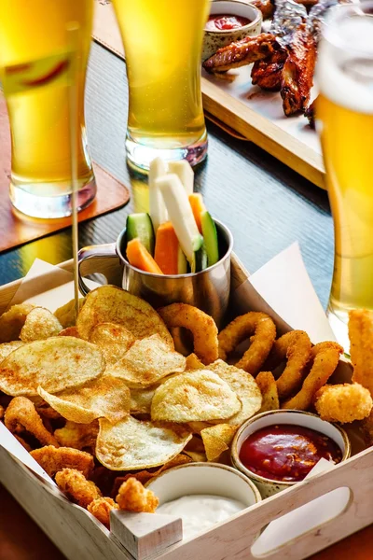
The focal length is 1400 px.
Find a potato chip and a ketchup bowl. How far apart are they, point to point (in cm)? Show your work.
Potato chip: at (120, 314), depth ≈ 93.3 cm
Ketchup bowl: at (285, 448), depth ≈ 83.6 cm
Difference across the image ≈ 12.9 cm
Depth difference = 93.3 - 83.6 = 9.7 cm
Total distance = √(difference across the image² + depth difference²) = √(12.9² + 9.7²) = 16.1 cm
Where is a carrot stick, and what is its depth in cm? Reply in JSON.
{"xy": [167, 249], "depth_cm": 94.7}
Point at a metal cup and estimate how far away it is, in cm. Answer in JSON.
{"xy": [172, 286], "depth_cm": 93.1}
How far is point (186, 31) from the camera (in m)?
1.043
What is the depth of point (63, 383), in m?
0.864
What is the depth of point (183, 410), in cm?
84.8
